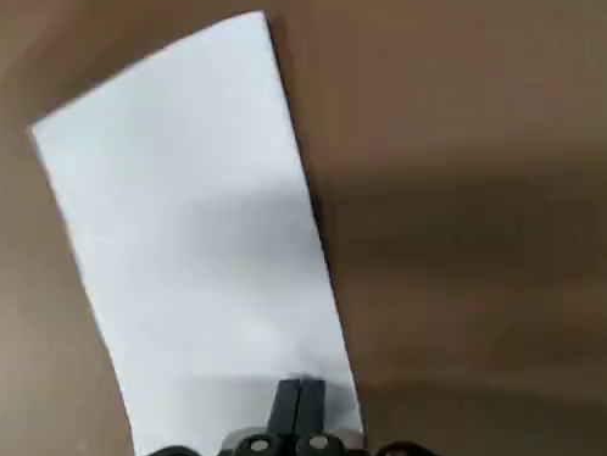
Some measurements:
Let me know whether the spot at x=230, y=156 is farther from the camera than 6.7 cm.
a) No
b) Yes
b)
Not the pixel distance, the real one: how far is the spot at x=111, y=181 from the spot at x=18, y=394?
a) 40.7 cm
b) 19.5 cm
b)
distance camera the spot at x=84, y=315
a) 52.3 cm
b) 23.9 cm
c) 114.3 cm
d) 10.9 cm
b)
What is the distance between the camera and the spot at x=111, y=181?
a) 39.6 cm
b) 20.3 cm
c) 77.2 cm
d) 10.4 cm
b)
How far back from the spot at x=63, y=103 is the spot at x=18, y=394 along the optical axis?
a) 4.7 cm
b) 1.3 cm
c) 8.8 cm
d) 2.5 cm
c)
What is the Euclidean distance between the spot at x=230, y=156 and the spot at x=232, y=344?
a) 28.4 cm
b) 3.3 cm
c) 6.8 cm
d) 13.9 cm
c)
